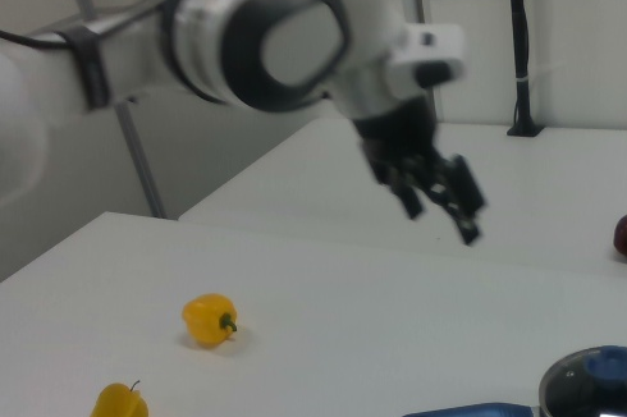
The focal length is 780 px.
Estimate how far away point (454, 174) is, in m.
0.710
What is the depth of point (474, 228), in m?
0.766
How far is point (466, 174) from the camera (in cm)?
71.6
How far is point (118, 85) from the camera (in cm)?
62.8
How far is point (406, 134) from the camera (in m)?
0.702
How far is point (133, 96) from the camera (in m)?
0.647
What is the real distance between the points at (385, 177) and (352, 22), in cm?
22.6
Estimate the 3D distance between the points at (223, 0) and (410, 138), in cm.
20.3
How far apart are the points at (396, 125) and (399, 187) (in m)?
0.125
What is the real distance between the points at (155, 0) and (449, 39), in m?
0.250
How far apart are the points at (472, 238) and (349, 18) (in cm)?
24.9
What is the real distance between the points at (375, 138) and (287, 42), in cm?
15.1
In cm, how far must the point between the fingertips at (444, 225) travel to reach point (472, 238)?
5.8
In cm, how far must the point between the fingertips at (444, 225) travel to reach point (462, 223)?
5.9
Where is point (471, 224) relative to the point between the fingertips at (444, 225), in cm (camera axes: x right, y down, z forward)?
2.4, 0.4, -5.7
